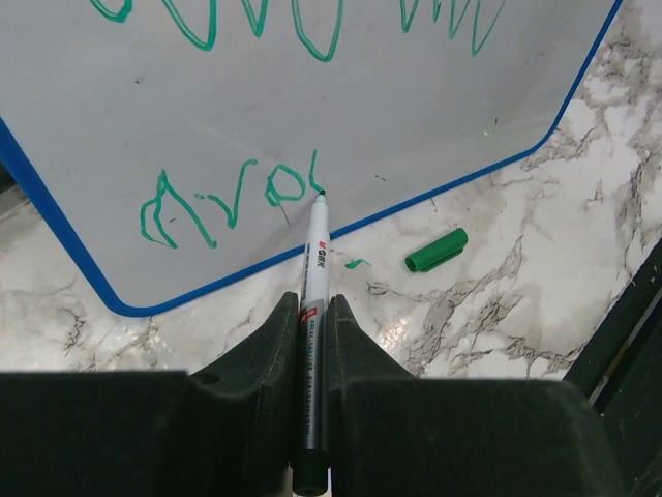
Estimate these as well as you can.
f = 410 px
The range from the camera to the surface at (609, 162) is 31.8 centimeters.
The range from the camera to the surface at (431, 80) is 18.8 centimeters.
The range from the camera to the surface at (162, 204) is 15.5 centimeters.
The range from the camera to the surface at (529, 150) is 28.8 centimeters.
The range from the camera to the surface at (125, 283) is 17.1 centimeters.
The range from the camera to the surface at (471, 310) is 24.8 centimeters.
